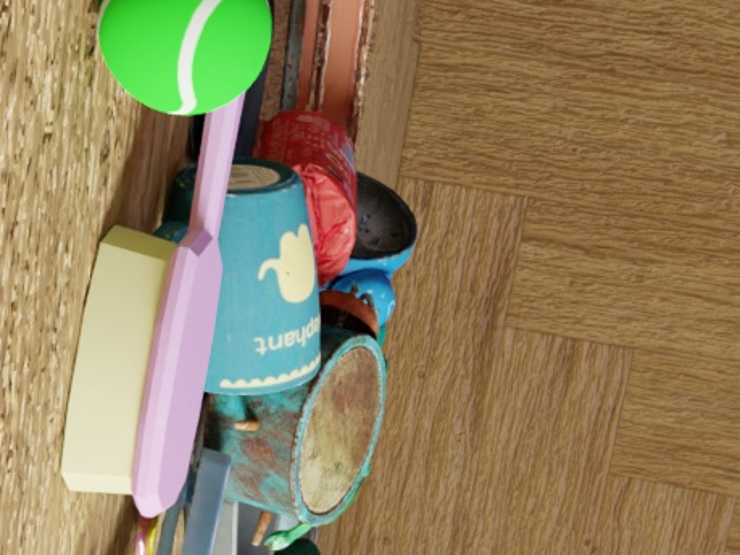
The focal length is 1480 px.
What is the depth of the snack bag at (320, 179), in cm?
91.1
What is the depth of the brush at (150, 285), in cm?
65.3
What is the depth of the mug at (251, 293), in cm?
74.3
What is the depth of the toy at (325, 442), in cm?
103.2
